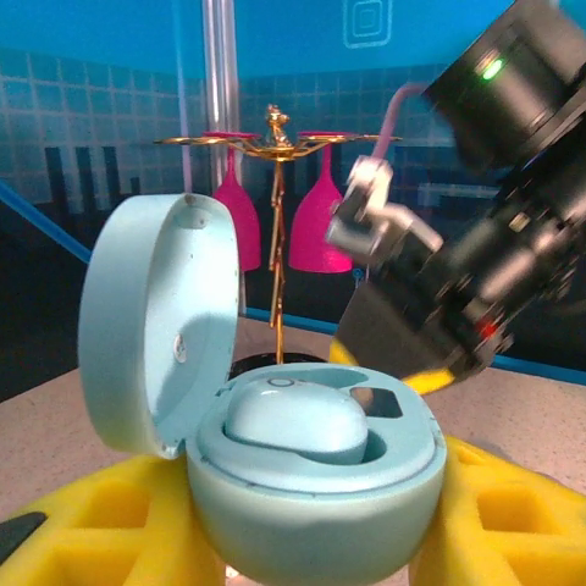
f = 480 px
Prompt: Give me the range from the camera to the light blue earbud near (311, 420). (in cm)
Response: 7 cm

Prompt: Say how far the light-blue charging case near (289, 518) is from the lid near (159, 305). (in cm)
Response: 4 cm

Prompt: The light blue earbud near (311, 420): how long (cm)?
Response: 2 cm

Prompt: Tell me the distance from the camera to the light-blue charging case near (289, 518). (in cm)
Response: 6 cm

